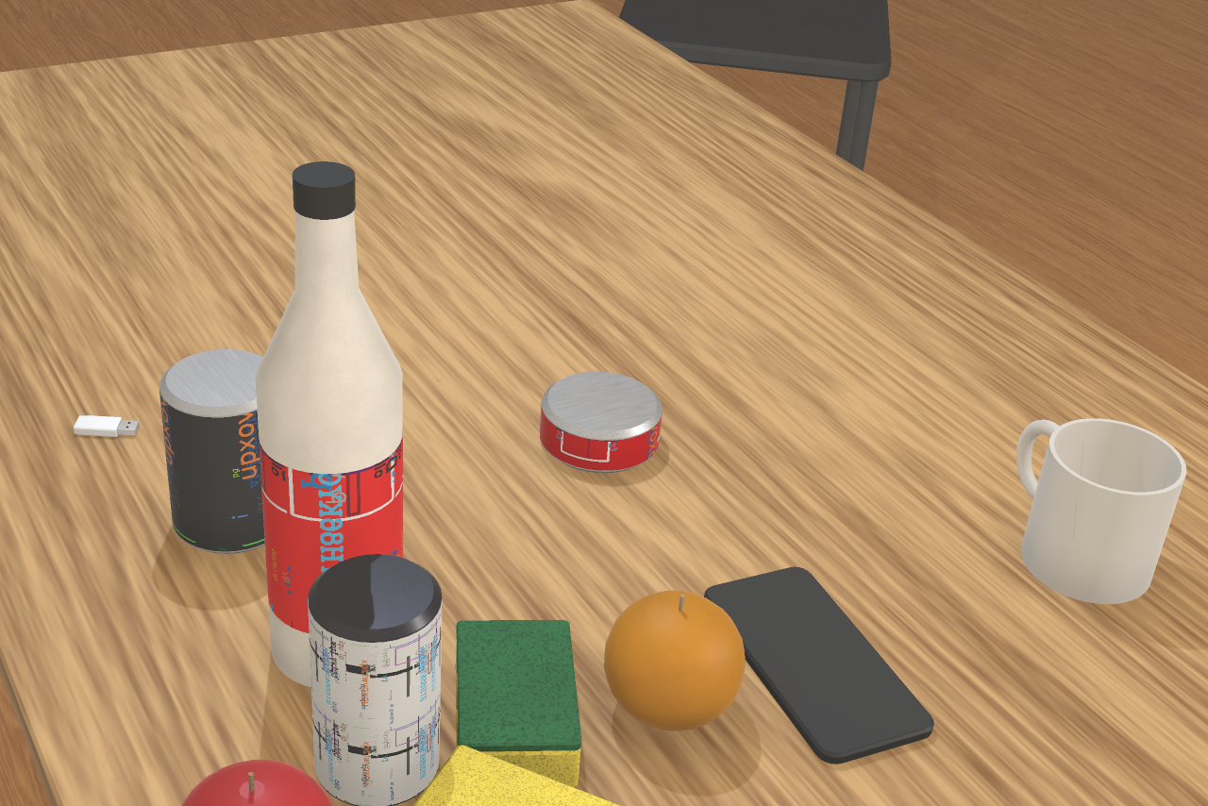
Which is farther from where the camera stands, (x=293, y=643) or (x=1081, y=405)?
(x=1081, y=405)

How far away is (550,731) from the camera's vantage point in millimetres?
835

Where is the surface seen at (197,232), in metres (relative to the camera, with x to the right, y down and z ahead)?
(-0.347, -0.145, 1.354)

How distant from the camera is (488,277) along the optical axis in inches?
52.09

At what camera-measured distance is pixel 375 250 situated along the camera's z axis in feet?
4.425

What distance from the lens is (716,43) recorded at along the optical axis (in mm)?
2483

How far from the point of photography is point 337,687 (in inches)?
30.78

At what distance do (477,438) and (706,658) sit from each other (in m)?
0.327

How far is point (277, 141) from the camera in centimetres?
152.4

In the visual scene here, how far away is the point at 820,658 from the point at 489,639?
0.652ft

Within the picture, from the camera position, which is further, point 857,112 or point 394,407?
point 857,112

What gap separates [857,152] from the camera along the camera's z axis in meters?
2.533

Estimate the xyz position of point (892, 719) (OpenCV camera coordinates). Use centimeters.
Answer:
(16.3, 17.9, 89.8)

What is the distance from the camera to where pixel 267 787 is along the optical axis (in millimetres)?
737

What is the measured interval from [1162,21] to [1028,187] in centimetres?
128.2

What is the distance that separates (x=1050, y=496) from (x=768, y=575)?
0.185m

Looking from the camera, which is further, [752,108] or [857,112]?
[857,112]
